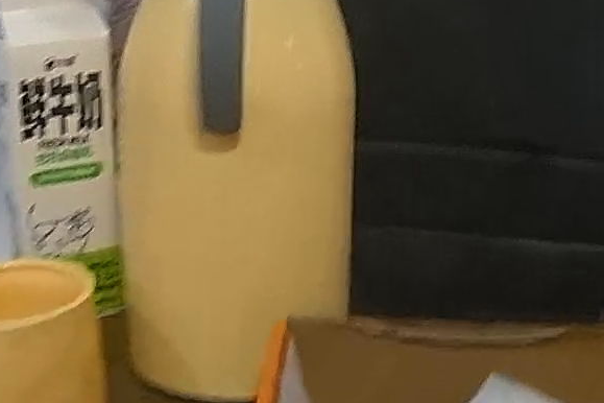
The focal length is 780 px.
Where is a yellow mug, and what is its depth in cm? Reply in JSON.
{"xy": [19, 357], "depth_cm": 34.7}
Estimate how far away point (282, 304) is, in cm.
42.5
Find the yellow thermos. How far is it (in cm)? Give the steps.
Location: (238, 206)
Edge pixels: (117, 117), (354, 117)
Size in the image = 354 - 117 = 237 px
Actual size ≈ 13.2 cm
Distance from the camera = focal length · actual size / size in the image = 780 · 13.2 / 237 = 43.4 cm
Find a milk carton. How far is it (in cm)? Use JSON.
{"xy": [61, 133], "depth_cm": 47.5}
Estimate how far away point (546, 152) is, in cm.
53.2
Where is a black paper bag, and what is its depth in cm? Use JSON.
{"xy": [488, 91], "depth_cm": 52.5}
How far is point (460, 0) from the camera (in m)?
0.508
